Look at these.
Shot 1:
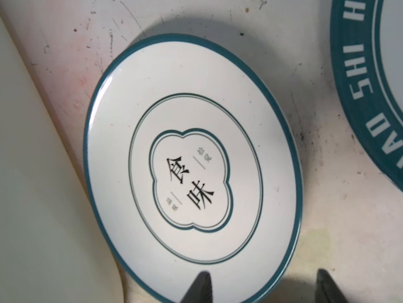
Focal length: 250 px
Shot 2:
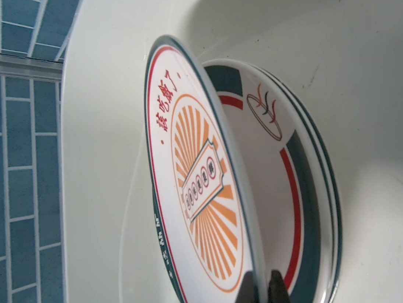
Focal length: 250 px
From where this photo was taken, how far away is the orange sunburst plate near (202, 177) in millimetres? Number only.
154
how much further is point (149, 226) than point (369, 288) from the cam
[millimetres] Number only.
167
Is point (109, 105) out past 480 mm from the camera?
Nope.
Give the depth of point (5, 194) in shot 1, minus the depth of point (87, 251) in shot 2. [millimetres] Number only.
-67
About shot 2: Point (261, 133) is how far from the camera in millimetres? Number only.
143
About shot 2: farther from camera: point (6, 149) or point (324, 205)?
point (6, 149)
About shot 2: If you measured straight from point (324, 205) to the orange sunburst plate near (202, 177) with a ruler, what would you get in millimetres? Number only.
73
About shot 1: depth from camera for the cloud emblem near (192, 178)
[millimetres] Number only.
190
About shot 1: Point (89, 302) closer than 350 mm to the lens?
Yep.
